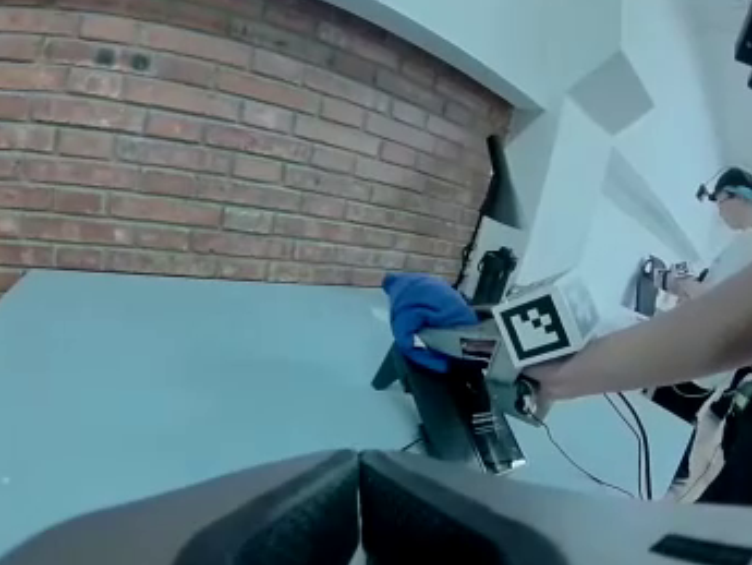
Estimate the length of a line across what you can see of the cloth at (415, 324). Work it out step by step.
True span ≈ 10.5 cm
Edges: (396, 354), (443, 281)
Span in the image = √((443 - 396)² + (354 - 281)²) = 87 px
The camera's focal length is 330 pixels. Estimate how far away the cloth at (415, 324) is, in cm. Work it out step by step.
Distance from the camera = focal length × true span / span in the image = 330 × 10.5 / 87 = 39.8 cm
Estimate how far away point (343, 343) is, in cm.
58.9
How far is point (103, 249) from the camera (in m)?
0.588
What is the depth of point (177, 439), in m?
0.293
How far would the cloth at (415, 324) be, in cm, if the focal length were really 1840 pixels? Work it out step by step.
Distance from the camera = focal length × true span / span in the image = 1840 × 10.5 / 87 = 222.1 cm
